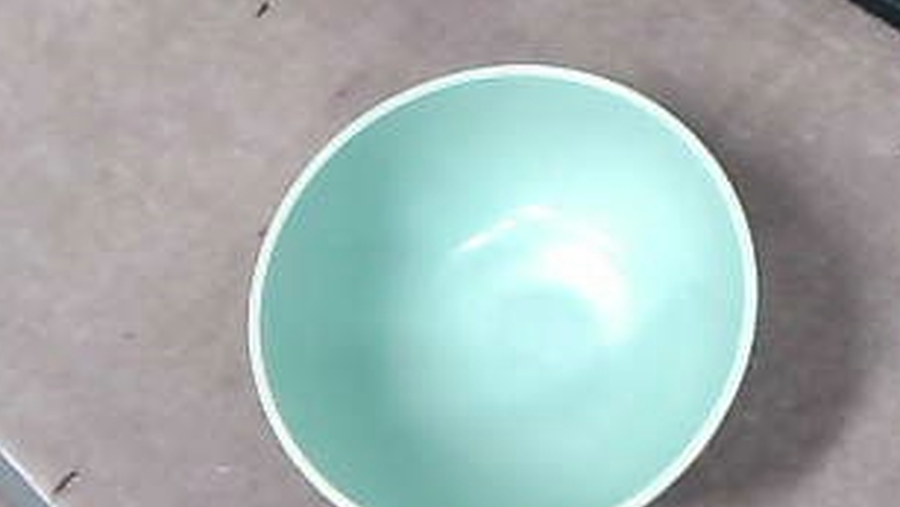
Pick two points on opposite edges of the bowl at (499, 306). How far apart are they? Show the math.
Real size ~ 12.3 cm
Edge pixels: (259, 261), (749, 353)
Apparent size = sqrt((749 - 259)**2 + (353 - 261)**2) = 499 px
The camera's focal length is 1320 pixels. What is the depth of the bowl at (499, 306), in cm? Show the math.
Depth = focal length * real size / apparent size = 1320 * 12.3 / 499 = 32.5 cm
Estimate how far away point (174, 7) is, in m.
0.430
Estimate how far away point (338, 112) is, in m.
0.399
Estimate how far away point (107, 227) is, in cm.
40.7
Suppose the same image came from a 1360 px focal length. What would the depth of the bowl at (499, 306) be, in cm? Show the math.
Depth = focal length * real size / apparent size = 1360 * 12.3 / 499 = 33.5 cm
